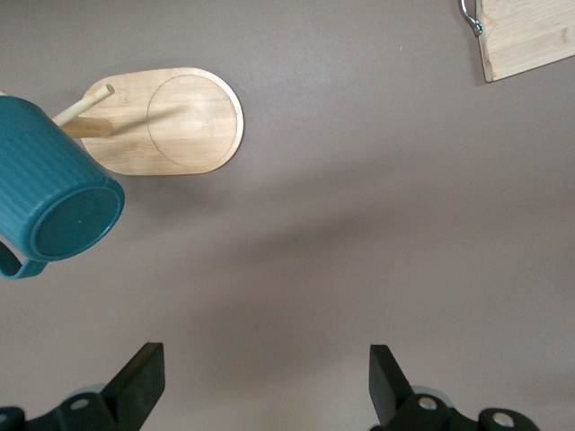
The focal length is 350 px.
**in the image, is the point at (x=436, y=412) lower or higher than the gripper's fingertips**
lower

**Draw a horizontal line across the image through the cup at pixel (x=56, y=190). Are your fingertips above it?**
no

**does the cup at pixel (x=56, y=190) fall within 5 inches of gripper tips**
no

